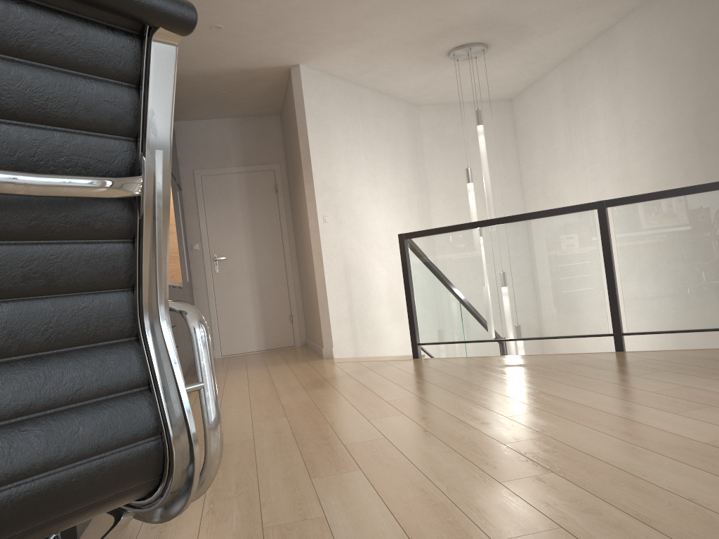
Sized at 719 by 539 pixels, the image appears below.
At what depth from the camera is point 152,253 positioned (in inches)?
28.7

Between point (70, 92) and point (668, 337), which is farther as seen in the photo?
point (668, 337)

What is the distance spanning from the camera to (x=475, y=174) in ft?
25.1

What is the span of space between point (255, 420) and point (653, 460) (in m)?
1.99

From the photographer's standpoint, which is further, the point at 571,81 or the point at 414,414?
the point at 571,81

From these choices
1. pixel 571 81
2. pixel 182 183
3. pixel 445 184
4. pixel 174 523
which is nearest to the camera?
pixel 174 523

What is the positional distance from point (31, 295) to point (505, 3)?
4.99 meters

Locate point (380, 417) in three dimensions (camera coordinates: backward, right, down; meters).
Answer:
(-2.98, 0.10, 0.71)

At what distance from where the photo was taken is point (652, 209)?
3.96m

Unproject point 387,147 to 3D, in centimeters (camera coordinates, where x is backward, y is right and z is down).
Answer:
(-685, 31, -135)

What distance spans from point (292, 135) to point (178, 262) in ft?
5.53

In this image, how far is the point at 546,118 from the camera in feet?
23.0

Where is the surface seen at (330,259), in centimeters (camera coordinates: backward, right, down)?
(-575, -27, -9)

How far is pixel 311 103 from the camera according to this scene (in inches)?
227

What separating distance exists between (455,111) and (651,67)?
9.00 ft

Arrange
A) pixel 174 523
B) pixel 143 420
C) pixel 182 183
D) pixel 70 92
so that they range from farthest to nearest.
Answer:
pixel 182 183, pixel 174 523, pixel 143 420, pixel 70 92

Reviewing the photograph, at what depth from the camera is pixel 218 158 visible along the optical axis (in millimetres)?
7085

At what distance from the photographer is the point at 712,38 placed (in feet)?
15.0

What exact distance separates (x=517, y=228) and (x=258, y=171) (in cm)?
365

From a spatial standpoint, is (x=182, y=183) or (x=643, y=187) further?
(x=182, y=183)

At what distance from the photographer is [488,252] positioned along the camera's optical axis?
4.59 metres

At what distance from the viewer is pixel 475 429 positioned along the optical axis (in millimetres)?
2556

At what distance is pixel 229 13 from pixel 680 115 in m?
3.59
